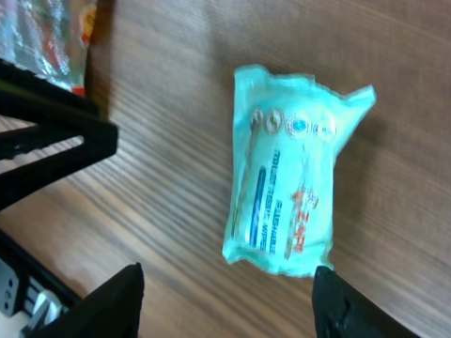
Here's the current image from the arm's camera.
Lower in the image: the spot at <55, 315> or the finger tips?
the spot at <55, 315>

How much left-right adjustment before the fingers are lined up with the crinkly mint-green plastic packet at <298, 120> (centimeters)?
right 3.8

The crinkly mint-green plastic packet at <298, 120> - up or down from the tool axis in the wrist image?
up

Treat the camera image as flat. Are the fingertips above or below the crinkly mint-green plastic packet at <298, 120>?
below

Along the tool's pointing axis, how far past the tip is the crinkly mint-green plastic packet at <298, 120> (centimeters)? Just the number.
8.8

